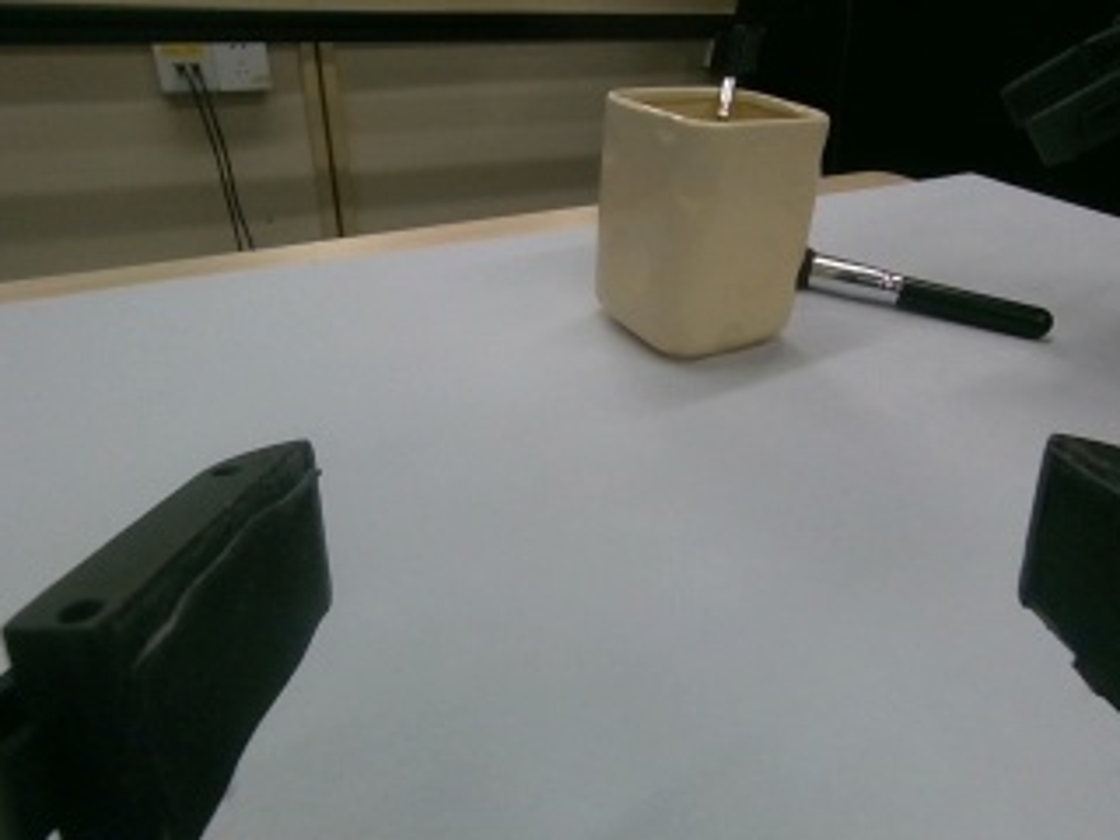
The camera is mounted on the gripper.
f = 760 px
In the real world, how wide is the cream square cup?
3.7 inches
